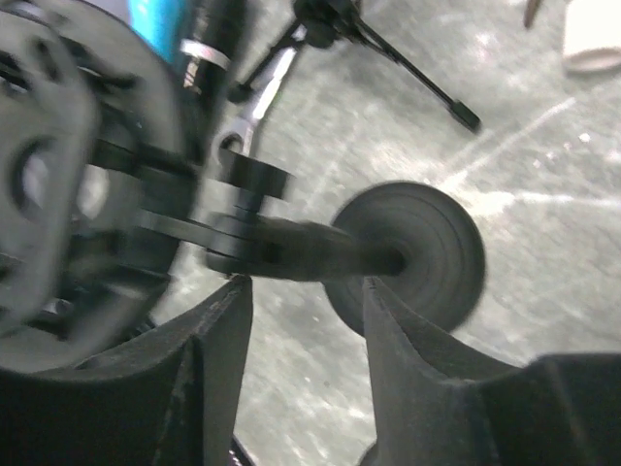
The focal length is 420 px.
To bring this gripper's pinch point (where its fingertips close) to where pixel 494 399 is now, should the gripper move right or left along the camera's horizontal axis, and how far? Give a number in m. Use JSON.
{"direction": "right", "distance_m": 0.021}

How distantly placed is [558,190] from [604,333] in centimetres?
8.5

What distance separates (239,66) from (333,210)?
0.521 feet

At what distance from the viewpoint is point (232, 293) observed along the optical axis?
0.12 m

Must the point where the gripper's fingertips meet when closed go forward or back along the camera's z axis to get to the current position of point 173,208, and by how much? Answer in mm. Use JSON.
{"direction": "back", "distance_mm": 26}

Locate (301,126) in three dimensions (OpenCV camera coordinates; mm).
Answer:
(-7, -83, 331)

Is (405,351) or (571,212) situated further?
(571,212)

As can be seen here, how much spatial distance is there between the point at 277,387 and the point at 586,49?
295 mm

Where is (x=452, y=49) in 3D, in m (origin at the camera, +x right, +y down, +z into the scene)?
(0.097, -0.125, 0.282)

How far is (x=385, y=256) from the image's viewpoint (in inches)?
9.67

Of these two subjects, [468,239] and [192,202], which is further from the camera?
[468,239]

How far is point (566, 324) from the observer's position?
0.782ft

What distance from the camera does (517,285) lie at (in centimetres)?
25.1

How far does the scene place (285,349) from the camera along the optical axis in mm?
320

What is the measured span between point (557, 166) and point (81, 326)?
0.26m

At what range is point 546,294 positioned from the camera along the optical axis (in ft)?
0.80

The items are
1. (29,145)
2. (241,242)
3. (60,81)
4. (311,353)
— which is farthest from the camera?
(311,353)

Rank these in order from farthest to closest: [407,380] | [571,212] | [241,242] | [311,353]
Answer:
1. [311,353]
2. [571,212]
3. [241,242]
4. [407,380]

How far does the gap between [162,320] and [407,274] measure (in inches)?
9.01

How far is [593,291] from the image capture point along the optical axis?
233 mm

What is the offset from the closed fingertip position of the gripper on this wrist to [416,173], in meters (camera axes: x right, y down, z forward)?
(0.074, -0.059, 0.137)

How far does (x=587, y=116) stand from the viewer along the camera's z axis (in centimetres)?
24.2

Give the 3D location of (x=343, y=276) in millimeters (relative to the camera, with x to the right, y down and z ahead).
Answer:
(15, 20, 191)

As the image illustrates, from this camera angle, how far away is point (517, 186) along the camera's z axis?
10.09 inches

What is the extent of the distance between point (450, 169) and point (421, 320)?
0.648 feet

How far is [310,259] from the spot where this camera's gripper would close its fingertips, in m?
0.01

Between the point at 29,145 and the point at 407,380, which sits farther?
the point at 29,145
